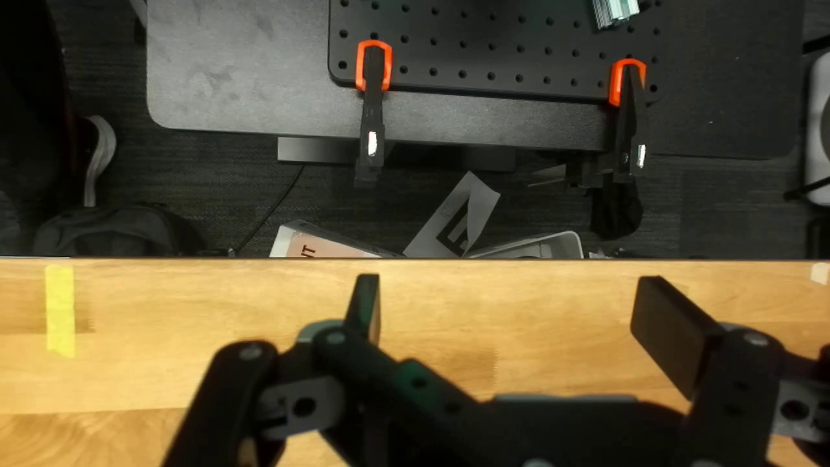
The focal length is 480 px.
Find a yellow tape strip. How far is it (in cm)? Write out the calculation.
Location: (59, 274)
Opposite edges: (58, 265), (61, 354)
Size in pixels = √((61 − 58)² + (354 − 265)²) = 89 px
Physical size ≈ 8.7 cm
Depth = focal length × physical size ÷ size in pixels = 480 × 8.7 ÷ 89 = 46.9 cm
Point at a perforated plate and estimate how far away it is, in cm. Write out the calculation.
Location: (491, 47)
Opposite edges: (329, 50), (664, 50)
Size in pixels = 664 − 329 = 335 px
Physical size ≈ 35.4 cm
Depth = focal length × physical size ÷ size in pixels = 480 × 35.4 ÷ 335 = 50.7 cm
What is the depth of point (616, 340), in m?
0.532
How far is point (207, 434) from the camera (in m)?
0.084
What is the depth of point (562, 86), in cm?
49.7
